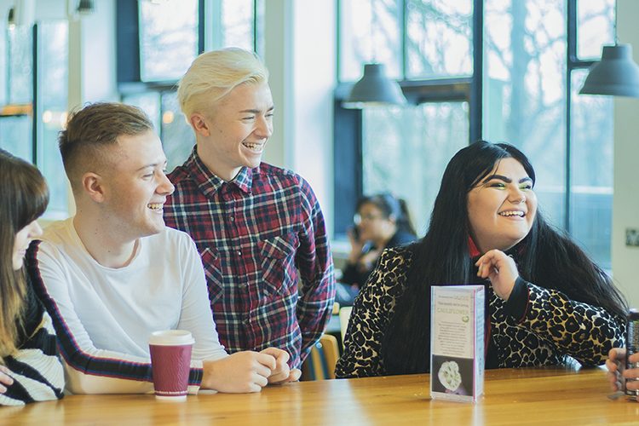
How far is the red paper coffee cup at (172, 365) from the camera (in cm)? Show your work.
Opposite edges: (171, 330), (171, 400)
True size ≈ 15.2 cm
Apparent size = 400 - 330 = 70 px
Focal length ≈ 970 px
Distance from the camera = focal length · true size / apparent size = 970 · 15.2 / 70 = 210.6 cm
